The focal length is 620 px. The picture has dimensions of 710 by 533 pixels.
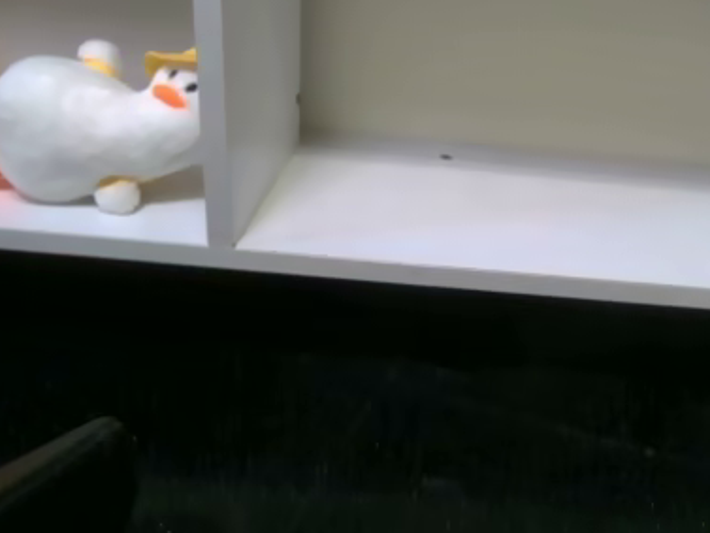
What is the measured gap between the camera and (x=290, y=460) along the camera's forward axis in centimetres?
31.6

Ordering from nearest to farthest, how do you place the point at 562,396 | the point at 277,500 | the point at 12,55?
the point at 277,500 < the point at 562,396 < the point at 12,55

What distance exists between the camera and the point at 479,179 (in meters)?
0.415

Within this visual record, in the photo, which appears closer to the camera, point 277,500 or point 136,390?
point 277,500

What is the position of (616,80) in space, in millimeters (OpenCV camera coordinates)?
(196, -139, 436)

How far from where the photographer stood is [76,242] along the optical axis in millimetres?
324

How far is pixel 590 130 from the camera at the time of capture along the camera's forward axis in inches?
18.04

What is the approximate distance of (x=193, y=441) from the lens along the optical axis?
0.328 m

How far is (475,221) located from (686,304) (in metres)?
0.124

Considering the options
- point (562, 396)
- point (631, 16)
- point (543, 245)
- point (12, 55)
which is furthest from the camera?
point (12, 55)

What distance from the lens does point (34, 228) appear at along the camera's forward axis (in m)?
0.325

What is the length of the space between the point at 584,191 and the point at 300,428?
0.786 ft

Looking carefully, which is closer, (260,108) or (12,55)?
(260,108)

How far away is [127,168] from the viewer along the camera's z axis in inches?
12.97

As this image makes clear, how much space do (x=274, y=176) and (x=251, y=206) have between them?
0.059m

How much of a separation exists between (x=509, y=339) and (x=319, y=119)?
0.222 metres

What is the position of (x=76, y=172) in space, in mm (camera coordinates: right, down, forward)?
(-139, -48, 328)

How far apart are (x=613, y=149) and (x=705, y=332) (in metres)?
0.155

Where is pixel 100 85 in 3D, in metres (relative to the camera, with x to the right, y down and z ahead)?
(-0.126, -0.091, 0.322)

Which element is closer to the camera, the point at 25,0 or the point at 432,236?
the point at 432,236

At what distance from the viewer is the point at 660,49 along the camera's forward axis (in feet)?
1.384

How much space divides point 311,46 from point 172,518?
1.061 feet

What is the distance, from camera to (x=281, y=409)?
1.144ft
